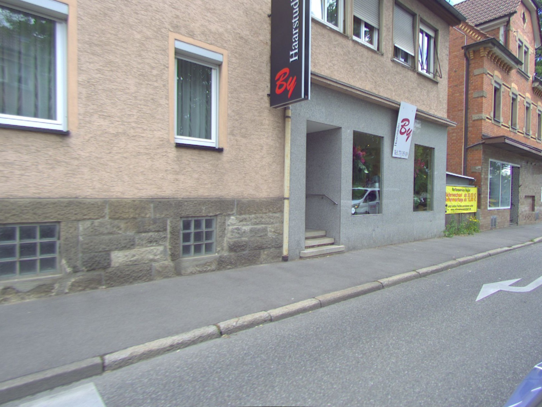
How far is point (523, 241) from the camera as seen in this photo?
11.5 m

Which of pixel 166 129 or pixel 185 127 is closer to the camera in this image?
pixel 166 129

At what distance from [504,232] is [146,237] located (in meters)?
14.2

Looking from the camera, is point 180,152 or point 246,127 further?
point 246,127

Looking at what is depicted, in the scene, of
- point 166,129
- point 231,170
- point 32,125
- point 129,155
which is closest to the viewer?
point 32,125

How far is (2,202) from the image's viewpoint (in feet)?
13.3

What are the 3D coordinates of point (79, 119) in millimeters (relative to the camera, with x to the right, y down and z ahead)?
(-2602, -1099, 4597)

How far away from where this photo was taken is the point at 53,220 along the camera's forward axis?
4427 millimetres

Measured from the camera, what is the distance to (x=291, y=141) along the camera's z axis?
7.03m

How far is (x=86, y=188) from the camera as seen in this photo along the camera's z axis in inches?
185

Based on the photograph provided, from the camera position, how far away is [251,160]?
642cm

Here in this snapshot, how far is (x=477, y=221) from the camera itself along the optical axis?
45.1 ft

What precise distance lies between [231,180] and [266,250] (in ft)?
5.02

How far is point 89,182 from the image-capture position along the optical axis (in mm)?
4706

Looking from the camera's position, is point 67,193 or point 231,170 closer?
point 67,193

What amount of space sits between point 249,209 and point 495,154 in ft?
44.8

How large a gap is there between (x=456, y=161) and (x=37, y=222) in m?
15.6

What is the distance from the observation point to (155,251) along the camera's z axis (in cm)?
527

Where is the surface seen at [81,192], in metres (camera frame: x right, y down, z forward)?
(-2.60, -0.15, 4.65)

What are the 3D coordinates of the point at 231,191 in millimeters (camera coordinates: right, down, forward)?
(-729, -210, 6180)

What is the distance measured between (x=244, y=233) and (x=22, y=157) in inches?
138

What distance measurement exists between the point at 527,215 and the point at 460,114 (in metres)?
8.09

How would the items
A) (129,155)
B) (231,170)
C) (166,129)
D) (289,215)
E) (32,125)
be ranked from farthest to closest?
(289,215) > (231,170) > (166,129) > (129,155) > (32,125)
